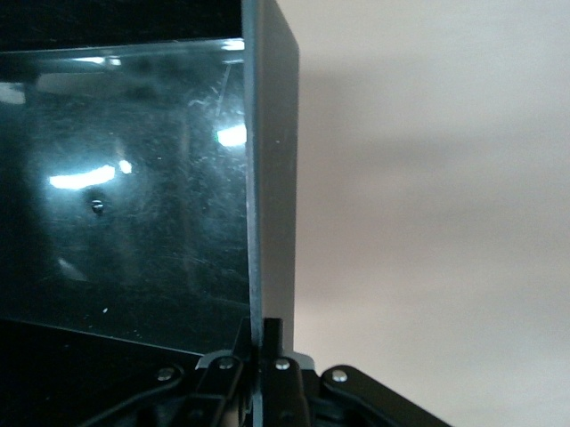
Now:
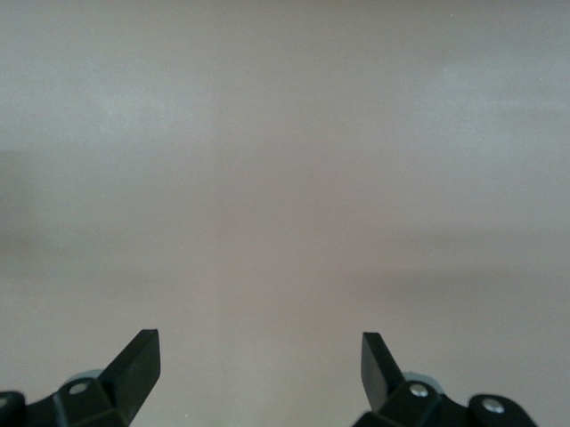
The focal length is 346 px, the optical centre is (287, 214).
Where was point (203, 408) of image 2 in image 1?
out of view
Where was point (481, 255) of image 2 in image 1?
out of view
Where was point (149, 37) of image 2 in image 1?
out of view
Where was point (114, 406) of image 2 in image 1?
on the gripper
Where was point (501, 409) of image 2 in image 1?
on the gripper
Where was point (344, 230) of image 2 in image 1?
[490, 215]
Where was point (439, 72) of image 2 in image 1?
out of view
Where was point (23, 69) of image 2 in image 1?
out of view
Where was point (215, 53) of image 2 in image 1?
out of view
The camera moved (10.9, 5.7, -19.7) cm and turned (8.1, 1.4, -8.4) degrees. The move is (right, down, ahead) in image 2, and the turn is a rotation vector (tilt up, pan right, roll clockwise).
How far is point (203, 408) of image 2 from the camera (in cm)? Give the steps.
Same point in image 1: out of view, so can't triangulate
Depth: about 62.0 cm
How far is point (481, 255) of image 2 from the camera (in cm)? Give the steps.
Same point in image 1: out of view, so can't triangulate
Depth: about 56.4 cm
